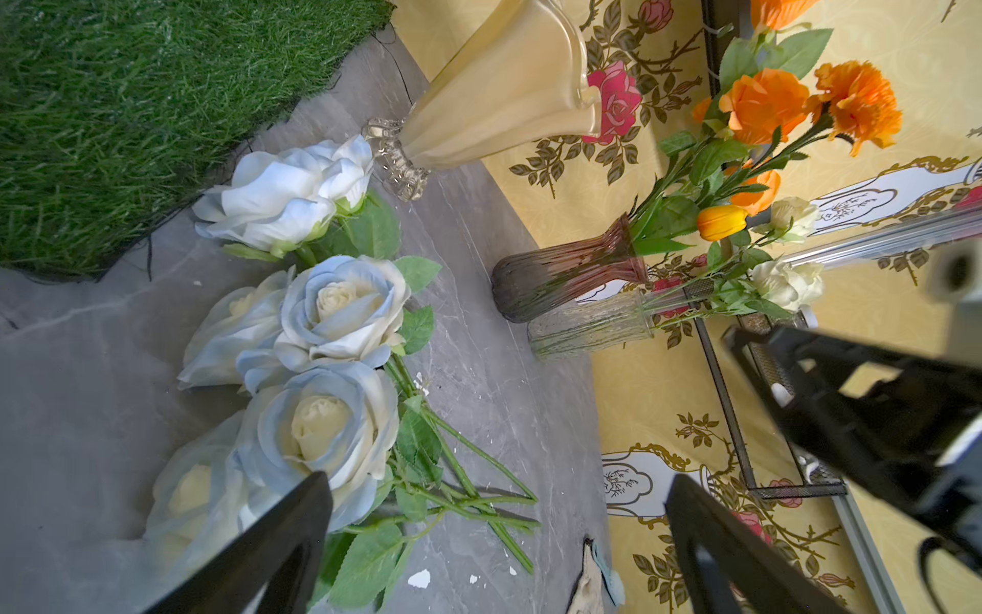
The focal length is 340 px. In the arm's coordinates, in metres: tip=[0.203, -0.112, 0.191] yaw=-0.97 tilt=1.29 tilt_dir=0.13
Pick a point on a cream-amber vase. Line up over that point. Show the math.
Cream-amber vase: at (509, 94)
Going straight down, the gripper lands at: (250, 505)
Error right in the image ~ 0.056 m
Error up in the image ~ 0.287 m
Image right, in the arm's axes = (cos(yaw), sin(yaw)) = (cos(-0.97), sin(-0.97)) = (0.565, -0.825)
Image up, in the arm's axes = (-sin(yaw), cos(yaw)) = (0.825, 0.565)
Move = error right * image right + error up * image up = 0.056 * (0.565, -0.825) + 0.287 * (0.825, 0.565) = (0.268, 0.116) m
Target = tip + move = (0.203, -0.112) + (0.268, 0.116) = (0.471, 0.004) m
Length of the move = sqrt(0.268**2 + 0.116**2) = 0.292 m
Lined up before the move (within 0.02 m)? 0.292 >= 0.02, so no
